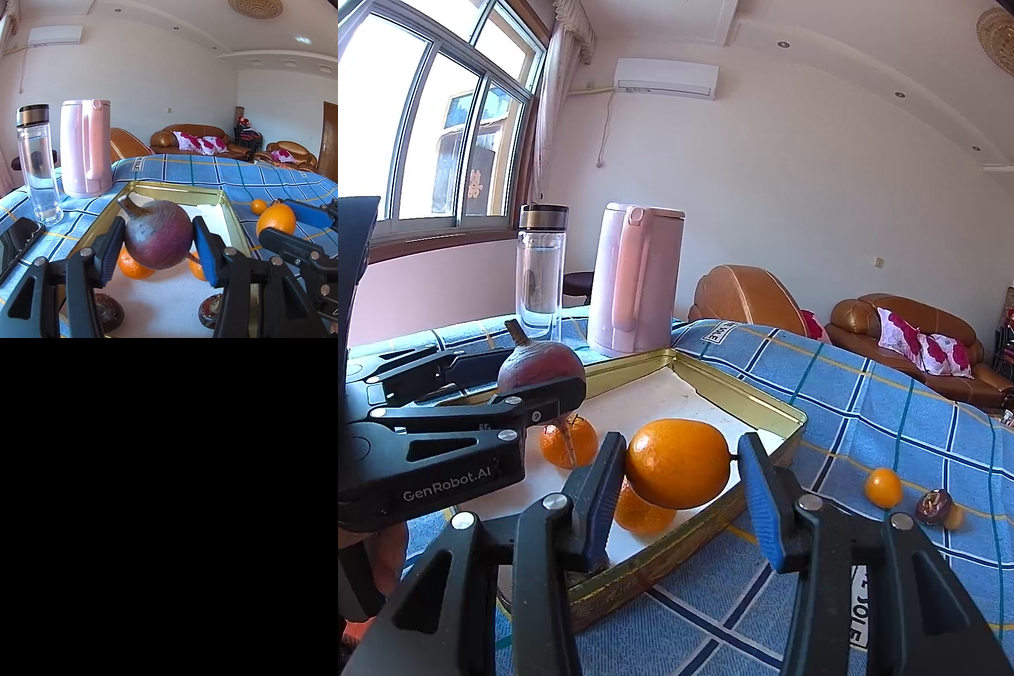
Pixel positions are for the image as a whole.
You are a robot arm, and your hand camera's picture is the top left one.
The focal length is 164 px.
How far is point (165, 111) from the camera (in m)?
2.86
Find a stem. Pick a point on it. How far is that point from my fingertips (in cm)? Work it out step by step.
Where the fingertips would meet: at (157, 221), depth ≈ 13.1 cm
Stem: at (135, 209), depth ≈ 10.2 cm
Forward = object depth − fingertip depth = 10.2 − 13.1 = -2.9 cm
Right of the fingertips ≈ -1.4 cm
Down from the fingertips ≈ -1.5 cm
Distance = √(forward² + right² + down²) = √((-2.9)² + (-1.4)² + (-1.5)²) = 3.6 cm
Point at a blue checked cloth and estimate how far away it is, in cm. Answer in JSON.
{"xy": [217, 169], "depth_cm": 46.7}
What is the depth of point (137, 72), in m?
2.30
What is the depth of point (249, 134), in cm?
346.8
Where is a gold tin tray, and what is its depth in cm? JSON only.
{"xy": [181, 189], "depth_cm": 33.2}
